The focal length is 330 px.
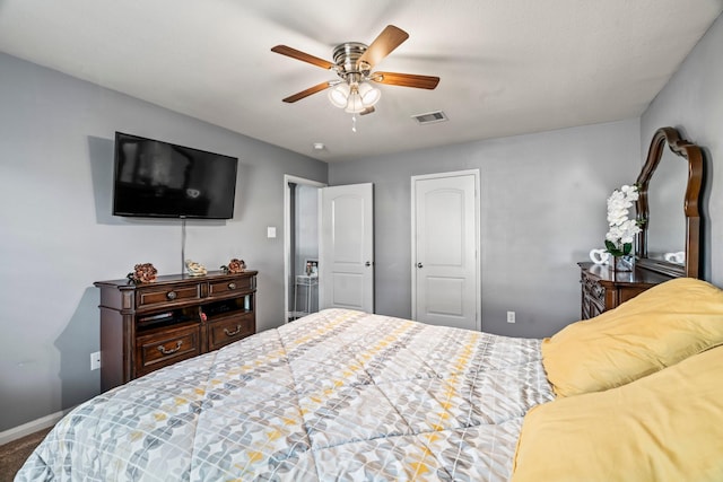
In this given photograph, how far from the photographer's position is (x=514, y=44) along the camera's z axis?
193 cm

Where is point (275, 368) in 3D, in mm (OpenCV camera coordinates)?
(-371, 548, 1415)

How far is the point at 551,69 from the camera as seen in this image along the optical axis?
2211 mm

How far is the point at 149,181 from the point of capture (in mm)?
2584

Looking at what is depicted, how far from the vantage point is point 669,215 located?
85.7 inches

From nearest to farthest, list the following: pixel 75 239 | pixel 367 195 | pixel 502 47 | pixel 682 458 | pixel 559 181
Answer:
1. pixel 682 458
2. pixel 502 47
3. pixel 75 239
4. pixel 559 181
5. pixel 367 195

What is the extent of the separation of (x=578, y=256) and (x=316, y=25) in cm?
326

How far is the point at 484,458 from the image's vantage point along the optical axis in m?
0.84

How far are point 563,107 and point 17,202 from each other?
4.12 m

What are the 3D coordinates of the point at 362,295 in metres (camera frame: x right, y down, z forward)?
(0.01, 0.75, 4.54)

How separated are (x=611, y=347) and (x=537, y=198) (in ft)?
9.26

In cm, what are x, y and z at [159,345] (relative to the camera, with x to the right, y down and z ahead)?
(-147, 76, 240)

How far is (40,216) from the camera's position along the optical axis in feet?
7.13

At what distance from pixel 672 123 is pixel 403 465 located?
286cm

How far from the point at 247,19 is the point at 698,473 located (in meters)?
2.24

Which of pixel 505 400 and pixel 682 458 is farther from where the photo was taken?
pixel 505 400

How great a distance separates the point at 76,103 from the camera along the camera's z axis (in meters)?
2.34

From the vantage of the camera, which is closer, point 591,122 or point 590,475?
point 590,475

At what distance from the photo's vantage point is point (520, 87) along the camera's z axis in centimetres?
248

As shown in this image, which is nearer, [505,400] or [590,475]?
[590,475]

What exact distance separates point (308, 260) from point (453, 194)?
7.90ft

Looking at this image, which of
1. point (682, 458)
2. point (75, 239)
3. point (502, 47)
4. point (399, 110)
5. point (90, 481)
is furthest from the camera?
point (399, 110)

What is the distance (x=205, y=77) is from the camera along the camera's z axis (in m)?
2.31
